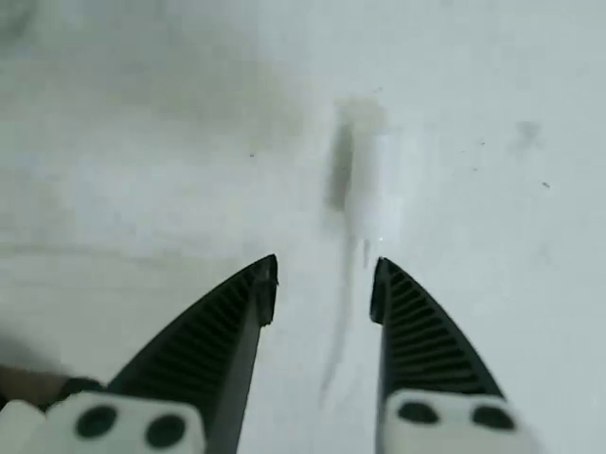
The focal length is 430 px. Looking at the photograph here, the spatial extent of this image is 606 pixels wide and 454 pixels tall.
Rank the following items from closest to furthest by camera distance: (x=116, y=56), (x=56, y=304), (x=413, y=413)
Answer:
1. (x=413, y=413)
2. (x=116, y=56)
3. (x=56, y=304)

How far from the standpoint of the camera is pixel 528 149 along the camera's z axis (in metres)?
0.172

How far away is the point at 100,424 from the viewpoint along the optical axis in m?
0.072

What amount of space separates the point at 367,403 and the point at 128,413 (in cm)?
17.2

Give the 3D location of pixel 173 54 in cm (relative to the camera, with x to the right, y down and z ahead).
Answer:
(-4.9, -6.1, 15.1)

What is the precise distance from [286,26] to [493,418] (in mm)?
134

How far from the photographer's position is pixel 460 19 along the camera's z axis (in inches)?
5.98

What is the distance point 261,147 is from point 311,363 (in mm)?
111

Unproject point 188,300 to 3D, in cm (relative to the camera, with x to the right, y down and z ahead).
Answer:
(-5.6, 3.3, 19.3)

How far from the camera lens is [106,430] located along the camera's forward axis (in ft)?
0.235

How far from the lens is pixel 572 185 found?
0.179 meters

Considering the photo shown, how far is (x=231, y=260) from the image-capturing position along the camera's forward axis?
0.610 feet

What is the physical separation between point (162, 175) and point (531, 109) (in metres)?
0.146

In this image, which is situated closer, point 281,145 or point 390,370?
point 390,370

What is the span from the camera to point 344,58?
0.507 ft

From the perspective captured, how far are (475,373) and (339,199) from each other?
0.099 m

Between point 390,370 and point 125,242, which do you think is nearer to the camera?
point 390,370

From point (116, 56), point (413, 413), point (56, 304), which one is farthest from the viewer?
point (56, 304)

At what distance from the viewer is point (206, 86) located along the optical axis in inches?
6.14

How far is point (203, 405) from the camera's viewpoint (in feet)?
0.267

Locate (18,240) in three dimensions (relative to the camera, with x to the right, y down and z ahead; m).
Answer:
(-0.122, 0.006, 0.178)

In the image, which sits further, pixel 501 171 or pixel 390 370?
pixel 501 171

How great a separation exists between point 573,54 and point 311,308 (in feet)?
0.482
